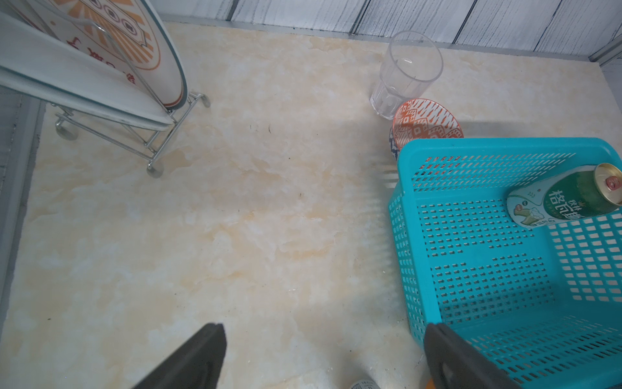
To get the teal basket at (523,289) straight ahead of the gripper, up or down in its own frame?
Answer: Down
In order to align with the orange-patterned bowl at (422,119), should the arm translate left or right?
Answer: Right
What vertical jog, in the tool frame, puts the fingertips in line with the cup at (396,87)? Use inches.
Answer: Up: 3.4 inches
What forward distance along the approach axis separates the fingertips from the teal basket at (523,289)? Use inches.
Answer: 7.2 inches
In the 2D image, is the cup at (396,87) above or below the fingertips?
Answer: Above
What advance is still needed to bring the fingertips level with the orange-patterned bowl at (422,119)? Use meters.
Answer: 0.297 meters
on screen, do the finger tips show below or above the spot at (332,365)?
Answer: Above
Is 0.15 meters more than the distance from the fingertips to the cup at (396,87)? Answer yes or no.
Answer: No
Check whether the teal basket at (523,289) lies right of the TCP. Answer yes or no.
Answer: Yes
